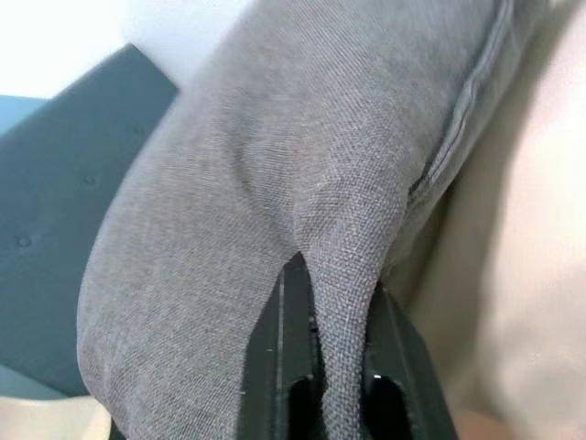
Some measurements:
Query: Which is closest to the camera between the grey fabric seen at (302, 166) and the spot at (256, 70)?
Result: The grey fabric seen at (302, 166), by the look of it.
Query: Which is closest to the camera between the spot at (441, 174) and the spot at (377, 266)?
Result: The spot at (377, 266), by the look of it.
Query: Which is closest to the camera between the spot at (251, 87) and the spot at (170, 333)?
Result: The spot at (170, 333), by the look of it.
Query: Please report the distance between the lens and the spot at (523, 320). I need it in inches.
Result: About 5.1 in.
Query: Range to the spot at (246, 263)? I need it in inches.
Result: I'd say 4.7 in.
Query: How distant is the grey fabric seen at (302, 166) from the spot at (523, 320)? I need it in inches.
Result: They're about 3.8 in apart.
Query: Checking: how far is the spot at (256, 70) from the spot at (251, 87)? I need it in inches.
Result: It's about 0.4 in.
